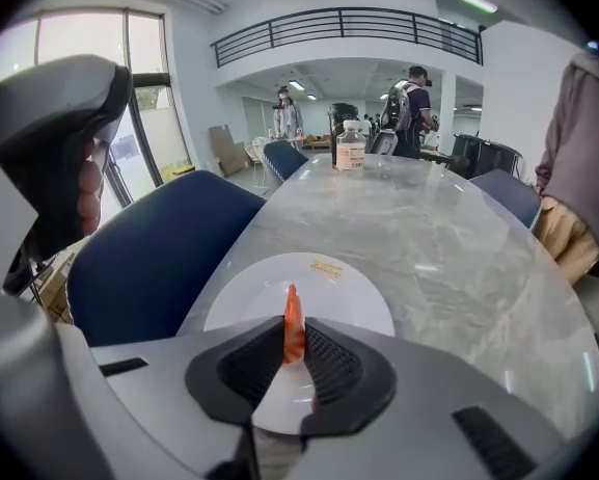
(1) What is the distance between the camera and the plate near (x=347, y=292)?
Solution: about 0.137 m
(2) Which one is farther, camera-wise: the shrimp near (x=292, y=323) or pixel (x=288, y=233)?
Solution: pixel (x=288, y=233)
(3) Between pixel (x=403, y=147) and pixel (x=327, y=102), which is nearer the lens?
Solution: pixel (x=403, y=147)
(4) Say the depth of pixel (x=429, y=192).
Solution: about 0.311 m
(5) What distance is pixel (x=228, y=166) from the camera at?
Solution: about 3.811 m
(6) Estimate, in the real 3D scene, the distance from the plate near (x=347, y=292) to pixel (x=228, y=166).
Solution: about 4.625 m
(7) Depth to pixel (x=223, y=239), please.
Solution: about 0.224 m
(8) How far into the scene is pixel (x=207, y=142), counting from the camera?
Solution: about 3.113 m
